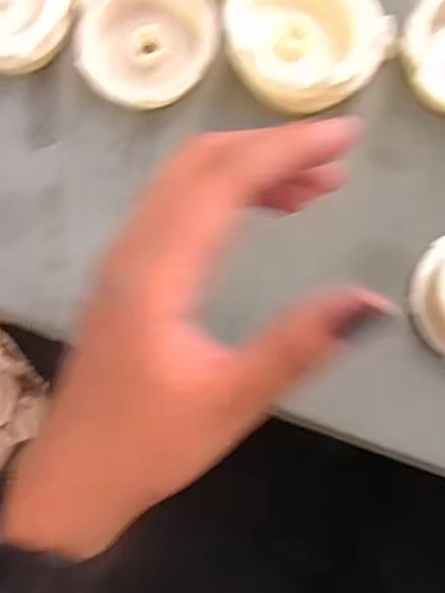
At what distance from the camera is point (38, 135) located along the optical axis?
0.30 m

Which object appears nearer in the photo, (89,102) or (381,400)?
(381,400)

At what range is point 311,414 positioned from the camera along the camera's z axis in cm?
26.1

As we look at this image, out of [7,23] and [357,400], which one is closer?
[357,400]

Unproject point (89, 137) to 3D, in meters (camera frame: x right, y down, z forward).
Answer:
(-0.062, -0.070, 0.301)

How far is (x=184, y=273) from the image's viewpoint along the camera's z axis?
173 millimetres

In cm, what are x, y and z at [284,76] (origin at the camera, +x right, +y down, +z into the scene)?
(2.4, -8.6, 28.2)

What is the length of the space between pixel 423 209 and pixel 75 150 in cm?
15.6

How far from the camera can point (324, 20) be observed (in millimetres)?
283

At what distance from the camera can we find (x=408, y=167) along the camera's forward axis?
294 mm

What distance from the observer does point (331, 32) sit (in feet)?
0.93

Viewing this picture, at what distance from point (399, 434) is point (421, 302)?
2.17 inches

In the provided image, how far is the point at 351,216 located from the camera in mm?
287

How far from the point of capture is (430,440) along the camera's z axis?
0.27 meters

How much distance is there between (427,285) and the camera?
269 mm

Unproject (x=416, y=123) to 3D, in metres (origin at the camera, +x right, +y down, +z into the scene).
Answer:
(0.081, -0.069, 0.297)

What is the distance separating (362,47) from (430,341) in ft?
0.40

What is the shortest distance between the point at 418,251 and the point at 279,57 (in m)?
0.10

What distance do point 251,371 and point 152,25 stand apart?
0.616 feet
